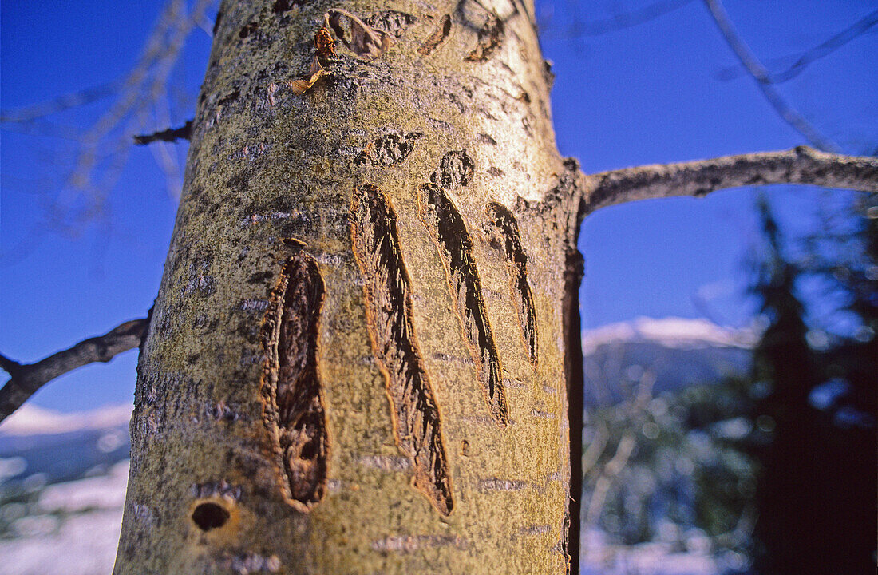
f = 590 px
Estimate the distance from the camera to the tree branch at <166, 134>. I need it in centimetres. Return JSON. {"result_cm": 35.8}
